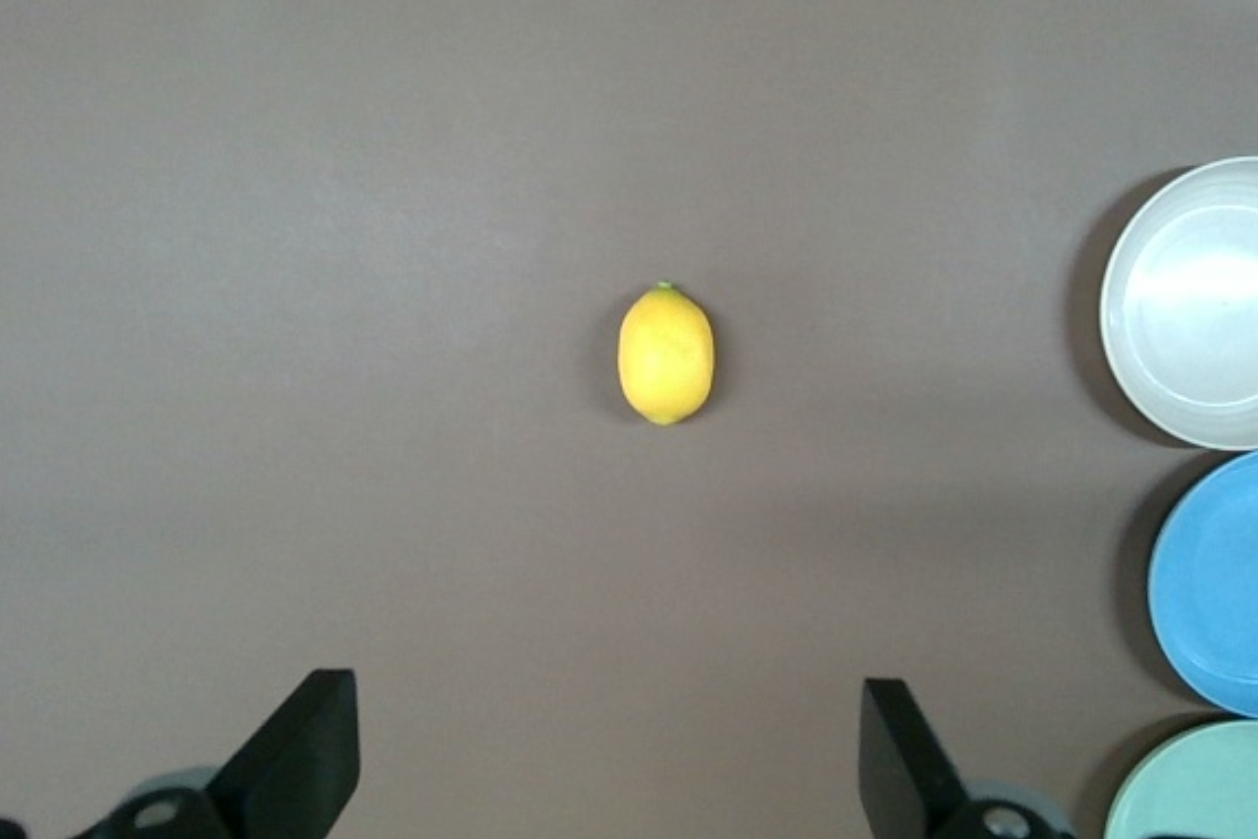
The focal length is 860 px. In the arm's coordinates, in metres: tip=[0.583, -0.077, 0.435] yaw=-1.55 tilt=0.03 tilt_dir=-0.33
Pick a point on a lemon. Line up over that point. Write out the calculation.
Lemon: at (665, 336)
Going straight down, the gripper lands at: (645, 446)
Gap right in the picture ~ 0.016 m
Gap up in the picture ~ 0.076 m
Picture right, in the arm's axes = (cos(yaw), sin(yaw)) = (cos(-1.55), sin(-1.55)) = (0.021, -1.000)
Picture up, in the arm's axes = (-sin(yaw), cos(yaw)) = (1.000, 0.021)
Move = gap right * picture right + gap up * picture up = 0.016 * (0.021, -1.000) + 0.076 * (1.000, 0.021) = (0.076, -0.014) m
Goal = tip + move = (0.583, -0.077) + (0.076, -0.014) = (0.659, -0.091) m
Distance to move = sqrt(0.076**2 + (-0.014)**2) = 0.077 m
Lined up already (within 0.02 m)? 0.077 >= 0.02, so no
